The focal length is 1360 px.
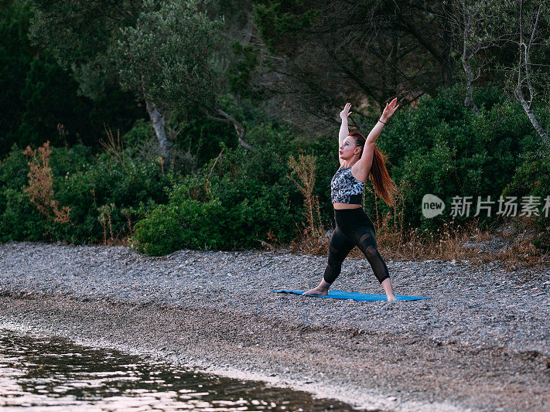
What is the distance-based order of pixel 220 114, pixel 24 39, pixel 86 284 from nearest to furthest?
pixel 86 284
pixel 220 114
pixel 24 39

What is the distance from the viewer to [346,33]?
29.0 metres

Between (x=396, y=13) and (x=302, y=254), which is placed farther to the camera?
(x=396, y=13)

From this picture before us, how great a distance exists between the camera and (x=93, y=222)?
28.3 m

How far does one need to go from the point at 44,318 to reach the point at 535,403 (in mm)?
8752

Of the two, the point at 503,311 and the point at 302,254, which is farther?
the point at 302,254

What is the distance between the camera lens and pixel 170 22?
1274 inches

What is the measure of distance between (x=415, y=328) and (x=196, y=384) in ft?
9.71

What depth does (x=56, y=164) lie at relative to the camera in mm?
36758

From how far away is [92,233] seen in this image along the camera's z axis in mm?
28479

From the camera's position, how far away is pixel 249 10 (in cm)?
4979

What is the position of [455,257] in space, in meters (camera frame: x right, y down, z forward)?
(2.74, 0.78, 20.58)

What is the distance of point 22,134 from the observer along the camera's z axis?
43710mm

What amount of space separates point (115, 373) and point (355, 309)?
13.0ft

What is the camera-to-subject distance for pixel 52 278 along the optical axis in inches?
854

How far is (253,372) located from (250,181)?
15.3 m

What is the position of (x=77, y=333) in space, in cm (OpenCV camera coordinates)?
(-216, 140, 1487)

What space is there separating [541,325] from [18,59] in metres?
35.8

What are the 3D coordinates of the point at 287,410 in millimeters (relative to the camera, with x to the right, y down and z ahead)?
(86, 1417, 9375)

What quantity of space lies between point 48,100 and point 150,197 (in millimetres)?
16642

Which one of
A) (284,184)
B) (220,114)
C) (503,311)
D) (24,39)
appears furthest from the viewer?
(24,39)

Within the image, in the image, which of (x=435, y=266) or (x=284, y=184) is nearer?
(x=435, y=266)

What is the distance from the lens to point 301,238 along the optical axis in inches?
986
